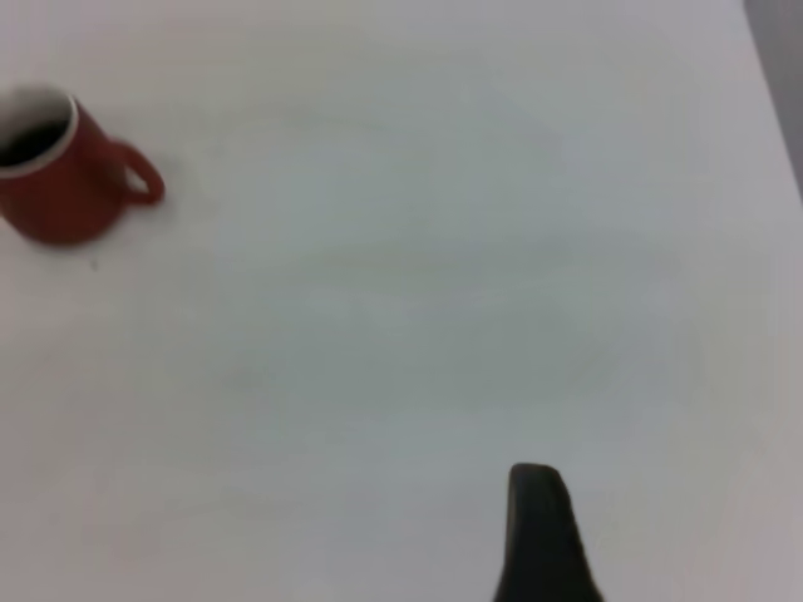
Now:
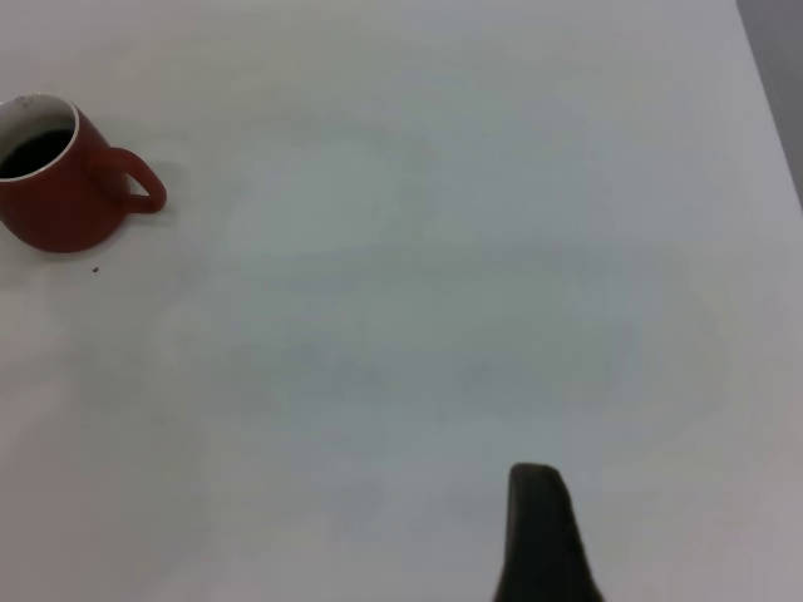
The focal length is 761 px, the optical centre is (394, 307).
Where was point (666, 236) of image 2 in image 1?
[668, 234]
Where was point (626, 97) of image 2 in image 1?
[629, 93]
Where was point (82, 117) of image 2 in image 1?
[80, 108]
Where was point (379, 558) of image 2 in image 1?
[376, 556]
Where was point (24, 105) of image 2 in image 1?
[21, 96]
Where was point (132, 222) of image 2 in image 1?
[130, 215]
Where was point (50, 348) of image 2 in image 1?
[47, 341]
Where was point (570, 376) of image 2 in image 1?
[569, 375]
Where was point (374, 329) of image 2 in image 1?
[373, 325]
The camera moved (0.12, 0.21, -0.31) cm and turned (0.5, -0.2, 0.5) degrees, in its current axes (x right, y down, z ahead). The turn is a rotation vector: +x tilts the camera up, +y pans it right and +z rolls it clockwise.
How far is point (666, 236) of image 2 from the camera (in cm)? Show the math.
Match in image 1: (668, 234)
Lens distortion: small
Without the rotation = (668, 234) rotated by (-0.5, 0.2, -0.5) degrees = (670, 238)
Disparity in x = 670 - 666 = 4 px, too small to triangulate
Depth: about 56.1 cm
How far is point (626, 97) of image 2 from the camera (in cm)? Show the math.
Match in image 1: (629, 93)
Lens distortion: small
Without the rotation = (629, 93) rotated by (-0.5, 0.2, -0.5) degrees = (629, 98)
Disparity in x = 629 - 626 = 3 px, too small to triangulate
Depth: about 63.0 cm
